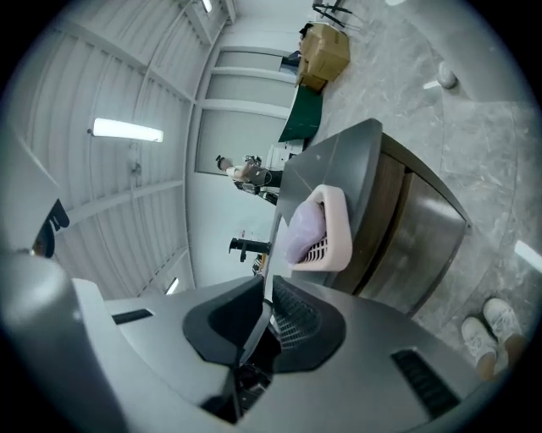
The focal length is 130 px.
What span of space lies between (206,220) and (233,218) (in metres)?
0.774

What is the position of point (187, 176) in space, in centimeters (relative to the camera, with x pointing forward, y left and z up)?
(284.4, 213.2, 99.5)

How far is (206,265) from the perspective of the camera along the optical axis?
147.37 inches

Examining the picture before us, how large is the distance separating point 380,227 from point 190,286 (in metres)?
5.328

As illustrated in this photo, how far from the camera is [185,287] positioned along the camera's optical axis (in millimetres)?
3498

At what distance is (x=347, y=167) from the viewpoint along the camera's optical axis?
10.6 centimetres

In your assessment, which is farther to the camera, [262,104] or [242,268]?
[242,268]

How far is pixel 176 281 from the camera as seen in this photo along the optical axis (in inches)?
100.29

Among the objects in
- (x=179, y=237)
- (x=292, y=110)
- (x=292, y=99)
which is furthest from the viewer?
(x=179, y=237)

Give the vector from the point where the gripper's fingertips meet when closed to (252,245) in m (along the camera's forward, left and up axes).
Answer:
(0.496, 0.082, -0.094)

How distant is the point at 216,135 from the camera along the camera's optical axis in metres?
2.651

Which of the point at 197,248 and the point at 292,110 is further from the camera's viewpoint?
the point at 197,248

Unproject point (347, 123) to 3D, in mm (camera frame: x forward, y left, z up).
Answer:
(1188, -906, 1098)

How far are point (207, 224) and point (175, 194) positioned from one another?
1.133 m

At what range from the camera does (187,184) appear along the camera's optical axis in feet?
9.562

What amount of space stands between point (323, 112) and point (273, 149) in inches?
47.18

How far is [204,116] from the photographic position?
96.43 inches

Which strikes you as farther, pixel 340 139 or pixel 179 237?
pixel 179 237

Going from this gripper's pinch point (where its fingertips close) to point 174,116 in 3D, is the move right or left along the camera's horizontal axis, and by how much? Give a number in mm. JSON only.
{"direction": "left", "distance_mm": 2046}

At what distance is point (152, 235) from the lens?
6.914 ft

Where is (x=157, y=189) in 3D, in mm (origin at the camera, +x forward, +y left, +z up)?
(1894, 2133, 492)

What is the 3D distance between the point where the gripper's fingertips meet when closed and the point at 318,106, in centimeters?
295.6

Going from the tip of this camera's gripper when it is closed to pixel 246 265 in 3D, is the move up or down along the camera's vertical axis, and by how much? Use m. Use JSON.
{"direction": "down", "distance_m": 1.550}

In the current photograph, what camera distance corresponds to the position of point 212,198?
10.097 ft

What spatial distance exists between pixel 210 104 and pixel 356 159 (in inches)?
143.75

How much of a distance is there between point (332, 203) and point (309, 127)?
279.1cm

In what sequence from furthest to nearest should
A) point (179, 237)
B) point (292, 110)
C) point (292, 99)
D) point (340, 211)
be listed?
1. point (179, 237)
2. point (292, 99)
3. point (292, 110)
4. point (340, 211)
